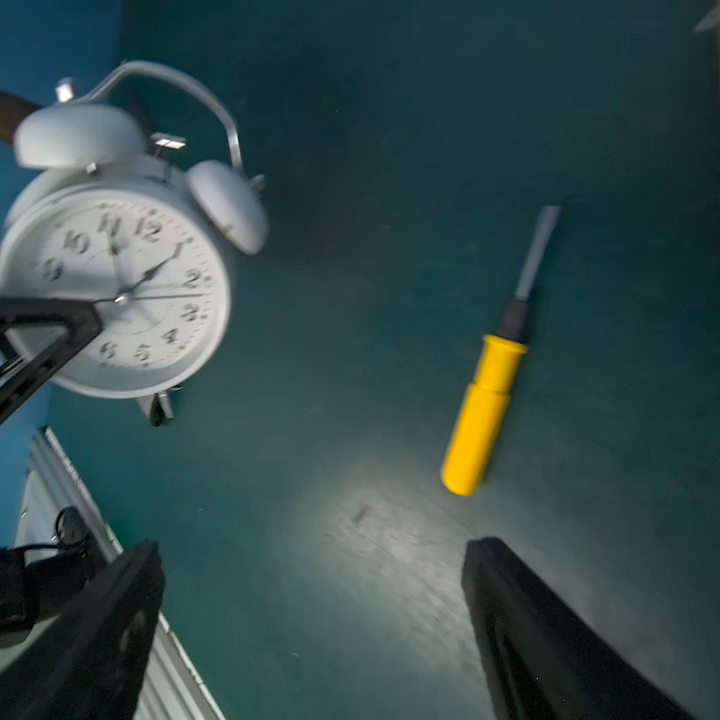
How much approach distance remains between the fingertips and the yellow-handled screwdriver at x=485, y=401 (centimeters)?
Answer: 10.8cm.
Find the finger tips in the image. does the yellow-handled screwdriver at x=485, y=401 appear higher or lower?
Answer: Higher.
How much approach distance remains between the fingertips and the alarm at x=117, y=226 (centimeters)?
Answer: 13.1cm.
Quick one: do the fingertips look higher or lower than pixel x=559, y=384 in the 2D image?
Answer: Lower.
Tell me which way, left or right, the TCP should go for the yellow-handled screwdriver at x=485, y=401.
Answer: Right.
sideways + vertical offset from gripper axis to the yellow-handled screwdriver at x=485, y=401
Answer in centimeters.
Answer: Right by 9.1cm, down by 2.8cm.
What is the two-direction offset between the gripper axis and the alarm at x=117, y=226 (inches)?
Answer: Left by 3.5in, up by 1.9in.
